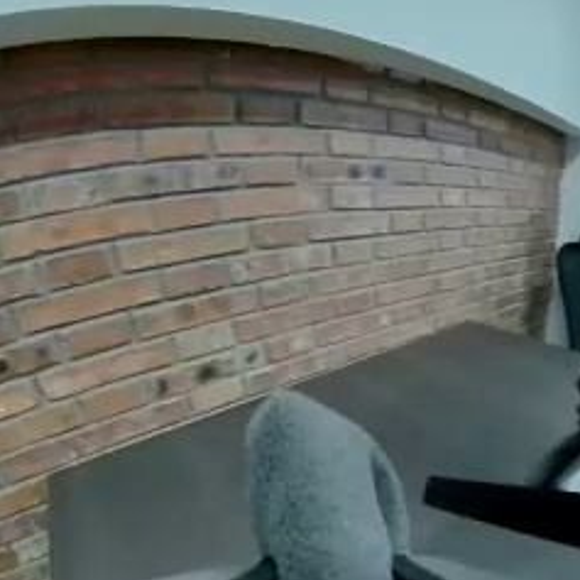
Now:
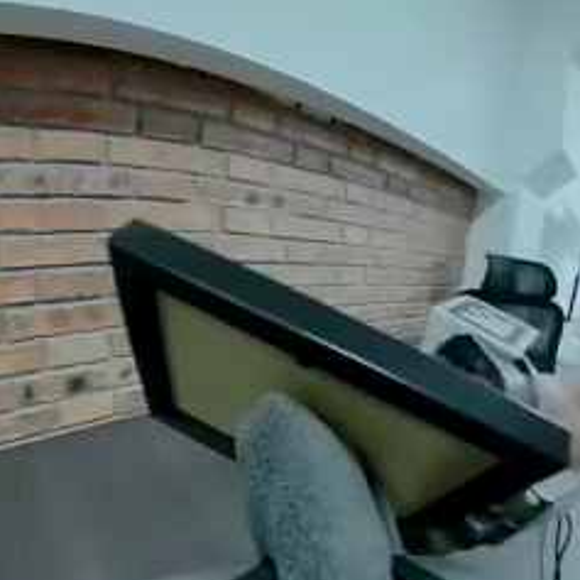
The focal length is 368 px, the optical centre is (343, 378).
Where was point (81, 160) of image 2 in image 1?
[188, 155]
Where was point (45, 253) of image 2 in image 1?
[165, 251]
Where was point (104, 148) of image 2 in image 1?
[208, 140]
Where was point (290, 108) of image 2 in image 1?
[379, 75]
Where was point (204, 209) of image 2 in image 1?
[311, 189]
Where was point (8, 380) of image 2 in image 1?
[142, 376]
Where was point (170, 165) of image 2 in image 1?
[273, 149]
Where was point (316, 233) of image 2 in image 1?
[417, 200]
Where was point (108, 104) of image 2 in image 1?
[205, 94]
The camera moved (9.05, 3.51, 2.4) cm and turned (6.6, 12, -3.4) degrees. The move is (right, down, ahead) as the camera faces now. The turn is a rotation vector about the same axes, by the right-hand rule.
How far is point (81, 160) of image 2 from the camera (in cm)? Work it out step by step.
Match in image 1: (188, 155)
Lens distortion: too large to triangulate
Estimated depth ≈ 49.9 cm
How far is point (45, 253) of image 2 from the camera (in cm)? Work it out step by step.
Match in image 1: (165, 251)
Lens distortion: too large to triangulate
Estimated depth ≈ 50.5 cm
